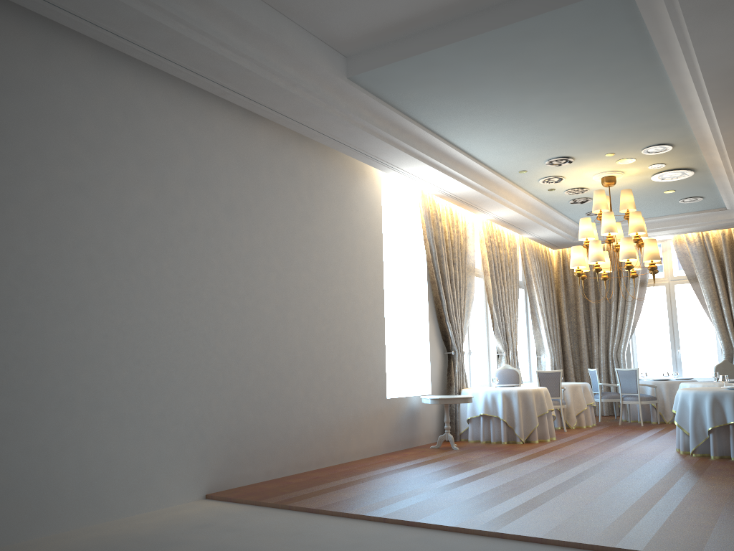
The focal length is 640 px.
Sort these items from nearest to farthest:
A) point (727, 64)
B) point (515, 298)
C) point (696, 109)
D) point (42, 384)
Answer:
point (42, 384) → point (727, 64) → point (696, 109) → point (515, 298)

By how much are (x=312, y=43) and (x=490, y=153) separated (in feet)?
12.7

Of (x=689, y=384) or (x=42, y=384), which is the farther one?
(x=689, y=384)

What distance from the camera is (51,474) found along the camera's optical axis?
502 cm

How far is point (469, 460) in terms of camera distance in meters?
8.17

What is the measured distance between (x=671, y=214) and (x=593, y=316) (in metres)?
3.01

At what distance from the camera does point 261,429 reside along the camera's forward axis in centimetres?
703

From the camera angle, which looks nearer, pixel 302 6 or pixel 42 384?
pixel 42 384

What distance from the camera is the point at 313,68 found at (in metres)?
6.55

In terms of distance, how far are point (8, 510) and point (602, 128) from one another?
25.9 ft

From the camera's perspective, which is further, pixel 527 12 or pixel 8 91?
pixel 527 12

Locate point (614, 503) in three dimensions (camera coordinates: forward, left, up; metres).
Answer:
(5.50, -2.14, -1.97)

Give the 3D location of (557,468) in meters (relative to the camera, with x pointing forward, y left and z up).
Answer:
(7.39, -2.21, -2.25)

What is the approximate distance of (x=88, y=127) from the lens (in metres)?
5.60

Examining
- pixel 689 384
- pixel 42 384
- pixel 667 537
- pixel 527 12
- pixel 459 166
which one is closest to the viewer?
pixel 667 537

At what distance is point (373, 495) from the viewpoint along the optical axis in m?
6.07

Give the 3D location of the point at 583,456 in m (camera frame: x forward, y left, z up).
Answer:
(8.33, -2.83, -2.37)

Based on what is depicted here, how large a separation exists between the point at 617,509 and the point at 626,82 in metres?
4.60

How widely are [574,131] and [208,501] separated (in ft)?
21.3

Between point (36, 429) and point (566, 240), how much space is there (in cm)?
1240

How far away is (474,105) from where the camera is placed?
7678mm

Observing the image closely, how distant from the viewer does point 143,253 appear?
5947 millimetres

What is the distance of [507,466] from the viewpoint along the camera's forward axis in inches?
301
